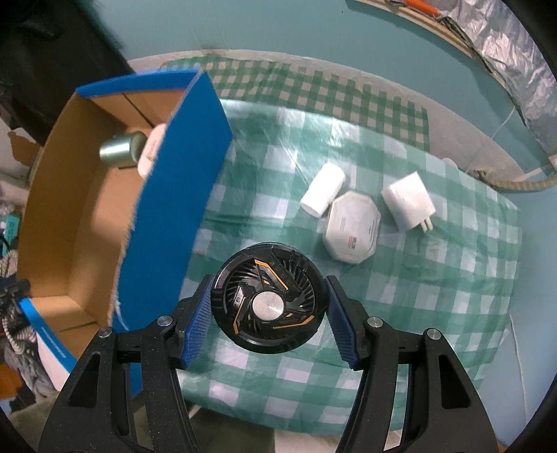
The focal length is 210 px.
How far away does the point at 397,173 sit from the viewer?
0.721 feet

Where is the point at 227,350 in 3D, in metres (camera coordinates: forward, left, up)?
(0.204, 0.046, -0.136)

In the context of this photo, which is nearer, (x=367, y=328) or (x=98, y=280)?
(x=367, y=328)

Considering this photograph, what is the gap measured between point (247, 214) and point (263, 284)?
0.124 m

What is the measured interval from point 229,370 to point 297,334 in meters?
0.157

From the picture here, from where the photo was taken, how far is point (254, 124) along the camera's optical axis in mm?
240

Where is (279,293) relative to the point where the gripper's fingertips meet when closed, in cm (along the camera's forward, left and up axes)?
(-2.1, -0.4, 0.1)

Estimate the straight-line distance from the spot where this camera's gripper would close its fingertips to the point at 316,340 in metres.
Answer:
0.120

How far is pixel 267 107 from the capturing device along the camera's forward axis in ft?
0.795

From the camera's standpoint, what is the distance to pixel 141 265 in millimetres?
131

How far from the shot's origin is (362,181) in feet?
0.728

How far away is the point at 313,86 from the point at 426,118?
438 mm

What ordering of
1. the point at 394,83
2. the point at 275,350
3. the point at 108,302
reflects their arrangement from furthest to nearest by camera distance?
the point at 394,83, the point at 108,302, the point at 275,350

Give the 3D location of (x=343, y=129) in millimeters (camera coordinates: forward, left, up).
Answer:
(231, -88, 117)

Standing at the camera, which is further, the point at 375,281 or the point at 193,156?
the point at 375,281

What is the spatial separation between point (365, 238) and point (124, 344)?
7.98 inches

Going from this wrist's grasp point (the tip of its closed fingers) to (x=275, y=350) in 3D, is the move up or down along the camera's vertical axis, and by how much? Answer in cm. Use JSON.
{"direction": "down", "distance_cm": 2.9}

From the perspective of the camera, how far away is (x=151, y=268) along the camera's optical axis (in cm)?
14.7

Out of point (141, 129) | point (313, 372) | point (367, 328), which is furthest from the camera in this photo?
point (141, 129)

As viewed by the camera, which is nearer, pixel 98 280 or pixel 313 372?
pixel 313 372

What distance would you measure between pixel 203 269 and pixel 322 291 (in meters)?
0.148

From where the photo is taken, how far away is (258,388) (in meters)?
0.194

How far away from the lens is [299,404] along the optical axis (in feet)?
0.611

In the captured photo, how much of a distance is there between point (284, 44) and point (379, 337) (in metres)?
0.833

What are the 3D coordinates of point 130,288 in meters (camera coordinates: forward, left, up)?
(0.121, 0.096, -0.043)

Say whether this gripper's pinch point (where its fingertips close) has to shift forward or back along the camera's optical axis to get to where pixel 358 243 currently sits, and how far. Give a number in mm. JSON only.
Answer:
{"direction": "forward", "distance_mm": 63}

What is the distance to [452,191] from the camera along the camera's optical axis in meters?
0.209
